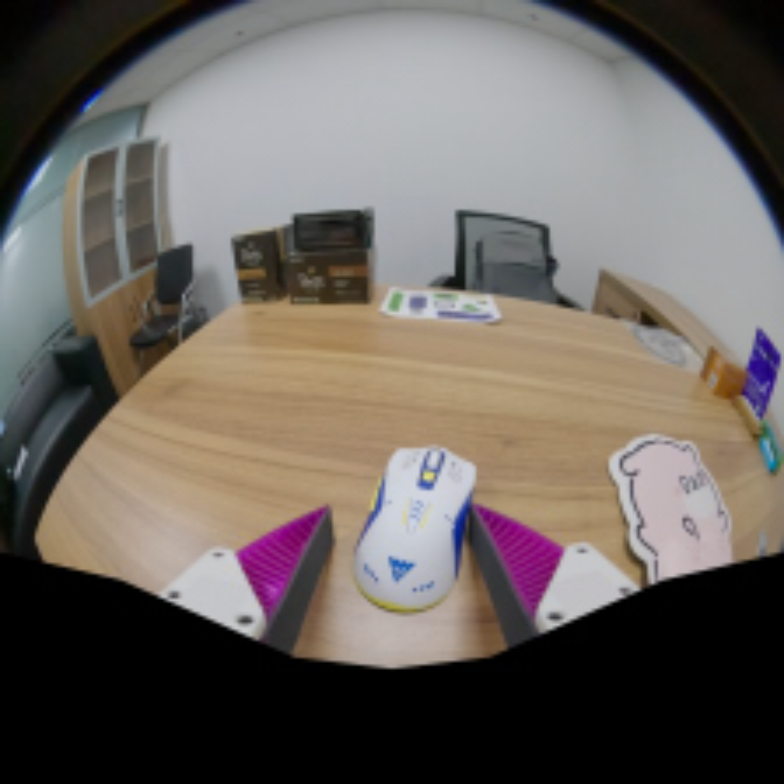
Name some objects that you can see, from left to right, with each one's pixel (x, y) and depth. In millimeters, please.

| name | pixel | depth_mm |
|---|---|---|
| black chair | [173, 267] | 1523 |
| dark brown box | [257, 253] | 499 |
| dark brown box | [341, 274] | 498 |
| white printed paper | [397, 302] | 530 |
| white computer mouse | [407, 551] | 143 |
| black chair | [509, 257] | 1057 |

